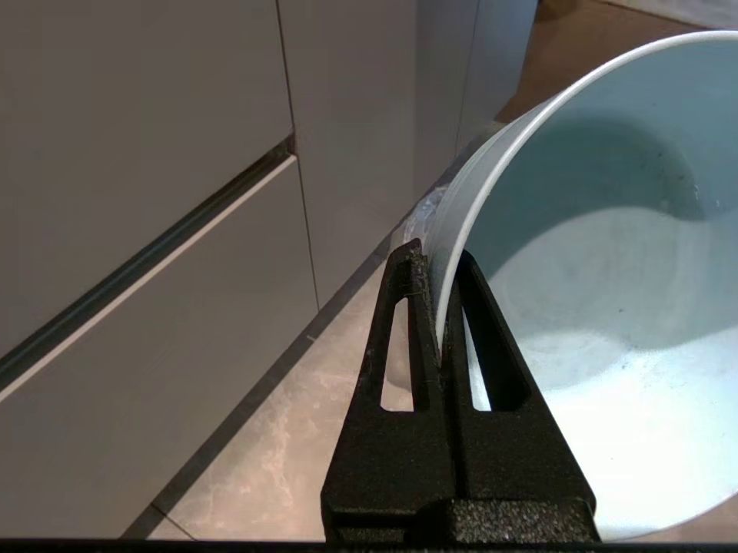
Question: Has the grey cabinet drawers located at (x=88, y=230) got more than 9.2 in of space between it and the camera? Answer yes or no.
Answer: Yes

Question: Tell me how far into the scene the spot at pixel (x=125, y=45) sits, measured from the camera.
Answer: 14.0 in

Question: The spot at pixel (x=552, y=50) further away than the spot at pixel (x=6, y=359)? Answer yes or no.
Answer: Yes

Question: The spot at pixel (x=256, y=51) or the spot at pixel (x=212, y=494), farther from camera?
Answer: The spot at pixel (x=212, y=494)

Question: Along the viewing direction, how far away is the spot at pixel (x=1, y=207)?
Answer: 13.1 in

